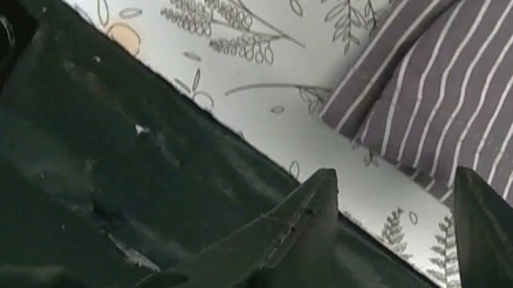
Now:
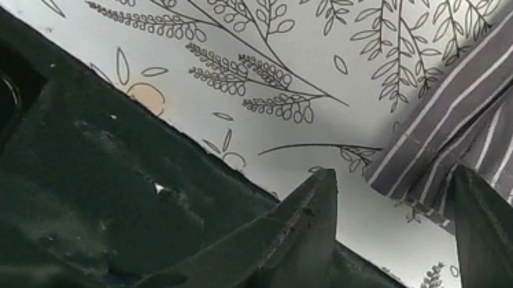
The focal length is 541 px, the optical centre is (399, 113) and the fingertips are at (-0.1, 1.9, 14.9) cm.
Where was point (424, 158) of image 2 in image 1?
[374, 96]
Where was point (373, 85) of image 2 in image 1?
[327, 27]
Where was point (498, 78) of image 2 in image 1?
[439, 17]
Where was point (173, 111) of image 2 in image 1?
[148, 51]
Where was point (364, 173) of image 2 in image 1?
[322, 115]
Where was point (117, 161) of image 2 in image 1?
[101, 102]
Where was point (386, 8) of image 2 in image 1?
out of view
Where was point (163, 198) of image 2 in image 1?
[143, 138]
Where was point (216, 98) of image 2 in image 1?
[185, 38]
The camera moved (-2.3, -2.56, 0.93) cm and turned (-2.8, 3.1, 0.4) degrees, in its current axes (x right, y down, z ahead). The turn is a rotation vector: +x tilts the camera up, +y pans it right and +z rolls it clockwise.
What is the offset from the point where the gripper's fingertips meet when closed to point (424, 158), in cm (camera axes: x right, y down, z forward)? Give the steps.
Match in image 1: (374, 96)
Lens distortion: small
With the camera's turn undone = (374, 96) rotated by (2.8, -3.1, -0.4) degrees = (344, 70)
Shift in y = 70 - 158 = -88 px
Pixels from centre = 70 - 113 = -43 px
Depth = (focal length * move down - pixels from centre * move ahead) / shift = (541 * (-2.56) - (-43) * 0.93) / (-88) = (-1384.96 - (-39.99)) / (-88) = -1344.97 / (-88) = 15.3 cm
Right of the camera = (x - centre x) * depth / focal length = (424 - 399) * 15.3 / 541 = 0.7 cm
Down from the camera = (y - centre y) * depth / focal length = (158 - 113) * 15.3 / 541 = 1.3 cm
Offset = (right, down, depth) - fingertips = (0.7, 1.3, 15.3) - (-0.1, 1.9, 14.9) = (0.8, -0.6, 0.4) cm
Between the fingers? maybe
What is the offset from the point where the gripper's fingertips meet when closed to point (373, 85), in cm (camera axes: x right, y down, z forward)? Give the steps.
Match in image 1: (327, 27)
Lens distortion: small
With the camera's turn undone = (327, 27) rotated by (2.8, -3.1, -0.4) degrees = (295, -1)
Shift in y = -1 - 85 = -86 px
Pixels from centre = -1 - 113 = -114 px
Depth = (focal length * move down - pixels from centre * move ahead) / shift = (541 * (-2.56) - (-114) * 0.93) / (-86) = (-1384.96 - (-106.02)) / (-86) = -1278.94 / (-86) = 14.9 cm
Right of the camera = (x - centre x) * depth / focal length = (373 - 399) * 14.9 / 541 = -0.7 cm
Down from the camera = (y - centre y) * depth / focal length = (85 - 113) * 14.9 / 541 = -0.8 cm
Offset = (right, down, depth) - fingertips = (-0.7, -0.8, 14.9) - (-0.1, 1.9, 14.9) = (-0.6, -2.7, 0.0) cm
Between the fingers? no
